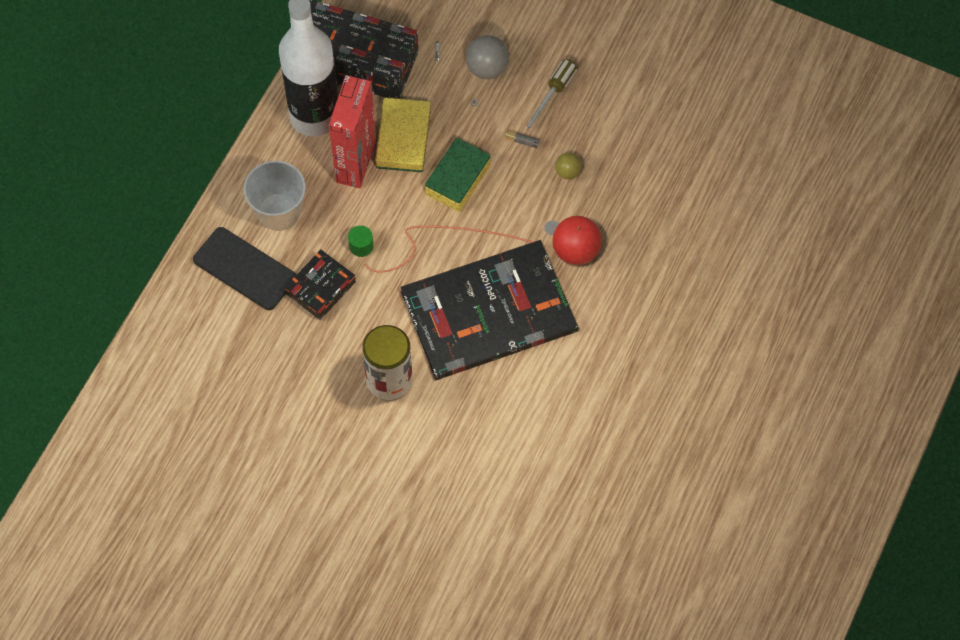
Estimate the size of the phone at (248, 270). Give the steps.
Real size ≈ 14.2 cm
Endpoints: (205, 243), (284, 293)
Size in the image = √((284 − 205)² + (293 − 243)²) = 93 px
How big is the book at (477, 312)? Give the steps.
Real size ≈ 21.6 cm
Endpoints: (418, 333), (559, 285)
Size in the image = √((559 − 418)² + (333 − 285)²) = 149 px
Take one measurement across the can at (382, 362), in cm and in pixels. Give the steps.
Real size ≈ 6.4 cm
Endpoints: (364, 364), (411, 360)
Size in the image = √((411 − 364)² + (364 − 360)²) = 47 px
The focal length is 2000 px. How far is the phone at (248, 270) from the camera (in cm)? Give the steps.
Depth = focal length × real size / size in the image = 2000 × 14.2 / 93 = 305.4 cm
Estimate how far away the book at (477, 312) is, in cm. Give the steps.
Depth = focal length × real size / size in the image = 2000 × 21.6 / 149 = 289.9 cm
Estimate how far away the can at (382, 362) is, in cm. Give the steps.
Depth = focal length × real size / size in the image = 2000 × 6.4 / 47 = 272.3 cm
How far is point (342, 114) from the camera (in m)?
2.815
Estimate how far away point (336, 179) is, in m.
2.956
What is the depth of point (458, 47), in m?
3.064
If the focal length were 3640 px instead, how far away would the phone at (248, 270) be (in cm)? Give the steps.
Depth = focal length × real size / size in the image = 3640 × 14.2 / 93 = 555.8 cm
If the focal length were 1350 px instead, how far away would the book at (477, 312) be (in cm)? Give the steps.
Depth = focal length × real size / size in the image = 1350 × 21.6 / 149 = 195.7 cm
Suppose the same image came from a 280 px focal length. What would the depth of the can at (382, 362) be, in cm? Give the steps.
Depth = focal length × real size / size in the image = 280 × 6.4 / 47 = 38.1 cm
